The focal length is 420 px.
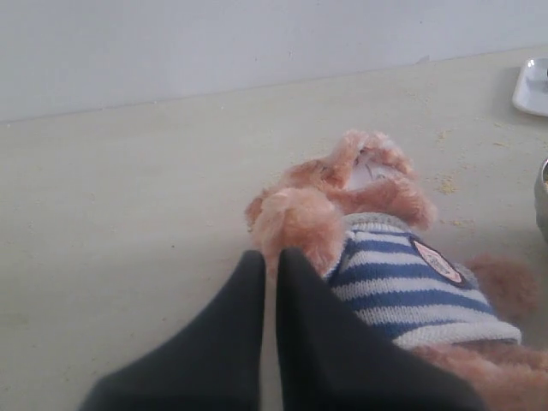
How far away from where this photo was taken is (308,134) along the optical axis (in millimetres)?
543

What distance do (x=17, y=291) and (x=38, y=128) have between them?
1.119 feet

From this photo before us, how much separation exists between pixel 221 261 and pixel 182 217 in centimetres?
7.9

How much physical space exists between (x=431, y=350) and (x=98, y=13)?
585mm

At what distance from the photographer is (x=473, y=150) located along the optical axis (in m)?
0.479

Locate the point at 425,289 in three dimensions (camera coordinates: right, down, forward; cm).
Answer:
(7.7, 5.2, 21.2)

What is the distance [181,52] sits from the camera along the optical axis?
62.9 cm

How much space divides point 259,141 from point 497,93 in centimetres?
34.0

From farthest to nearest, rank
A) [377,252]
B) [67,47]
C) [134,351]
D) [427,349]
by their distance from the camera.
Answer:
[67,47] > [134,351] > [377,252] > [427,349]

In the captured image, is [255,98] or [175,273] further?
[255,98]

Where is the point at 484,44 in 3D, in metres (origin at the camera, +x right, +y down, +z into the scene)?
(0.354, -0.237, 0.712)

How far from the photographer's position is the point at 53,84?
62.3 cm

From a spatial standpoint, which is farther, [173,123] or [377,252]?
[173,123]

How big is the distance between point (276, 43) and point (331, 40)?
88mm

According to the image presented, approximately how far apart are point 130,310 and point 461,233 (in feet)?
0.937

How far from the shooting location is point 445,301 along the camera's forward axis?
209 mm

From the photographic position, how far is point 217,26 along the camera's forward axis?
61.6 centimetres

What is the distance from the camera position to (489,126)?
1.706 feet

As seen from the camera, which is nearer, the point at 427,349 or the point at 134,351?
the point at 427,349

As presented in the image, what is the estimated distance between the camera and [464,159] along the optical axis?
46.6 cm

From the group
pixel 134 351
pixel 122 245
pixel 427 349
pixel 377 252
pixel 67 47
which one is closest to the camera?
pixel 427 349

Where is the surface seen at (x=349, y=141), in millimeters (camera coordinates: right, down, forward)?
(55, -32, 300)

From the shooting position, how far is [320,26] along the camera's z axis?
0.644 m
